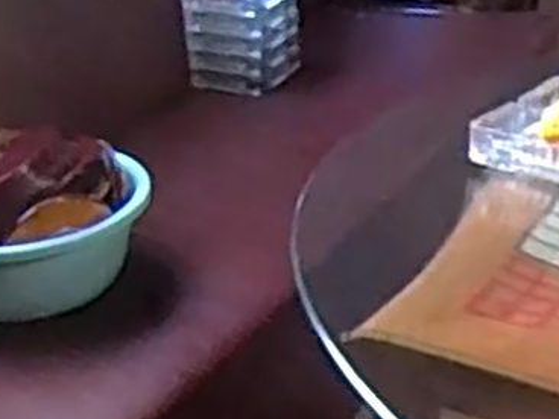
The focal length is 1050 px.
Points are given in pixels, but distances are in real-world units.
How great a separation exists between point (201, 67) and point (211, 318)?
0.668 metres

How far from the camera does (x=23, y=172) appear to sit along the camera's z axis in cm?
110.8

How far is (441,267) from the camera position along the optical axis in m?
0.809

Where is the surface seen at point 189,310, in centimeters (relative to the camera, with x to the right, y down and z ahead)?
(-10.2, 11.4, 118.1)

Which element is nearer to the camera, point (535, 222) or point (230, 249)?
point (535, 222)

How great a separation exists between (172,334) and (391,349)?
47.8cm

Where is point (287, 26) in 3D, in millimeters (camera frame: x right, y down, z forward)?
(10, -293, 1734)

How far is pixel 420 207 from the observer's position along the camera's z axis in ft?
3.987

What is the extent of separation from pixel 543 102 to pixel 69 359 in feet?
1.749

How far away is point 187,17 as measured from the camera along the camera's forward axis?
1.698 metres

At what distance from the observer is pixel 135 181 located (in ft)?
3.867

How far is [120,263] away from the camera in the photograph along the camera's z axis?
1.188 m

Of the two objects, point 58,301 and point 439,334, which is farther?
point 58,301

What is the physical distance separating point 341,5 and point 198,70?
19.34 inches

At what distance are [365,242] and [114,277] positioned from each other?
0.285m

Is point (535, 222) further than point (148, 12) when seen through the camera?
No

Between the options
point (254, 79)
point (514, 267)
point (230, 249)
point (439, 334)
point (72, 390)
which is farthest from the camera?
point (254, 79)

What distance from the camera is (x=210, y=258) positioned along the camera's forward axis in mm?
1228

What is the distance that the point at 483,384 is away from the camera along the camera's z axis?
0.689 m

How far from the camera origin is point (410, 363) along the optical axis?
704 millimetres

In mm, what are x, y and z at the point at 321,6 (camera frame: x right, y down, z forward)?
(77, -396, 2128)

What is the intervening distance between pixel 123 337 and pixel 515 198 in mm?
451

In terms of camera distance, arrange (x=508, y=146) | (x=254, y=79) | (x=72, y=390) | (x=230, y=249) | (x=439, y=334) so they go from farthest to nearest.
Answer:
(x=254, y=79) > (x=230, y=249) > (x=72, y=390) > (x=508, y=146) > (x=439, y=334)
